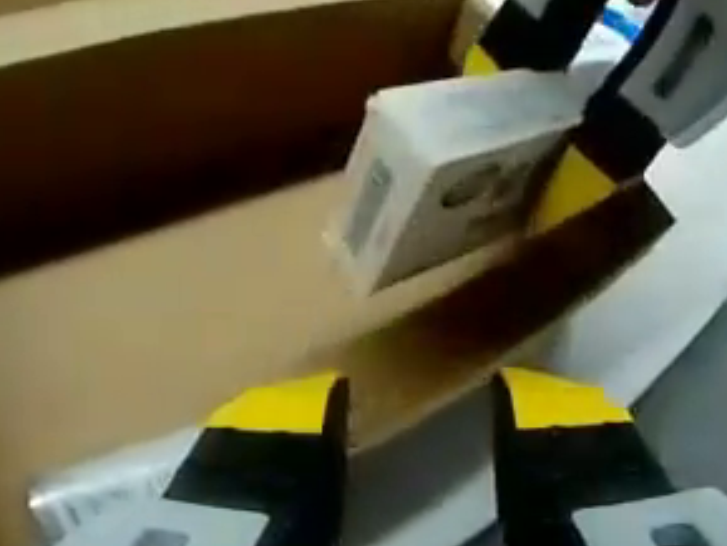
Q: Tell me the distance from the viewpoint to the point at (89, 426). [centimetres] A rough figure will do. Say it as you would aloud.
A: Nineteen centimetres.
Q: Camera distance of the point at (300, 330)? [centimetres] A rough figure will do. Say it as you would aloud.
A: Twenty-three centimetres.
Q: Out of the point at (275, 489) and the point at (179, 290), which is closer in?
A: The point at (275, 489).
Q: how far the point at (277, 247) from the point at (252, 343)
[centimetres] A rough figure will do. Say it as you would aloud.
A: Five centimetres.
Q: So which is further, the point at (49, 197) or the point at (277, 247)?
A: The point at (277, 247).
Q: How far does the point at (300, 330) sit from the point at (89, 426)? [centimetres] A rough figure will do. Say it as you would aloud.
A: Ten centimetres.
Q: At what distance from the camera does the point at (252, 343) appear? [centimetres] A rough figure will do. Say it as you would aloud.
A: Twenty-two centimetres.
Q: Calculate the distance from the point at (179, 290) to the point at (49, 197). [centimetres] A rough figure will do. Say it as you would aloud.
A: Seven centimetres.
